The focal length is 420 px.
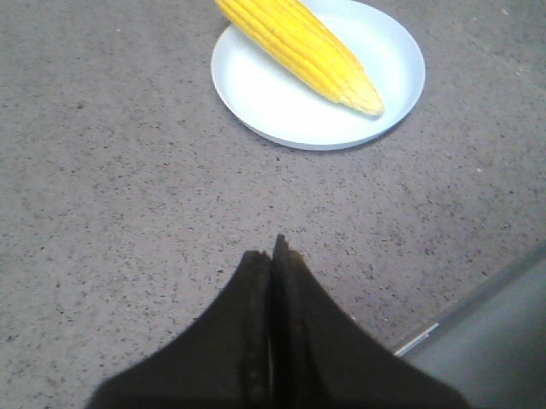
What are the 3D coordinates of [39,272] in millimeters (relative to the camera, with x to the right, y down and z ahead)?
(-159, 59, 287)

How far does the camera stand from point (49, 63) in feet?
1.316

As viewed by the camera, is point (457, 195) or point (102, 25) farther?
point (102, 25)

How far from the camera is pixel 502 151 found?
1.097 feet

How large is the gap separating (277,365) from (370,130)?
27.6 cm

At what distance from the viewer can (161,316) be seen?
27.0 centimetres

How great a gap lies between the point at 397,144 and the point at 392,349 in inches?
6.31

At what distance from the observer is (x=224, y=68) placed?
37.5 cm

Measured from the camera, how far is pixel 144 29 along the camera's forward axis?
42.6cm

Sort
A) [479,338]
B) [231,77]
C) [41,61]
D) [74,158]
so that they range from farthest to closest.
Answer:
1. [41,61]
2. [231,77]
3. [74,158]
4. [479,338]

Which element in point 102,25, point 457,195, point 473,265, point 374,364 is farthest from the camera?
point 102,25

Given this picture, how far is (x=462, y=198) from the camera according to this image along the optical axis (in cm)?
31.2

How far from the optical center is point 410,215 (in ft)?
1.001

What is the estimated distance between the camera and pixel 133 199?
0.317 metres

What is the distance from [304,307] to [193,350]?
2.6 cm

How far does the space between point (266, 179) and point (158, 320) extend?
127 mm

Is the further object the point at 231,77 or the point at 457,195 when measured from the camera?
the point at 231,77

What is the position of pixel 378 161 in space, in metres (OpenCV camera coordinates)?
(0.083, -0.019, 0.331)

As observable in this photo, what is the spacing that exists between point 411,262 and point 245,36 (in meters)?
0.260

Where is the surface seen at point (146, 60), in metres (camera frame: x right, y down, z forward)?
(-0.122, -0.120, 0.402)

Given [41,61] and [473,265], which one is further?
[41,61]

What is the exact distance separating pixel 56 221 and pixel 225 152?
0.442ft

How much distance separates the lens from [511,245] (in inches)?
11.45
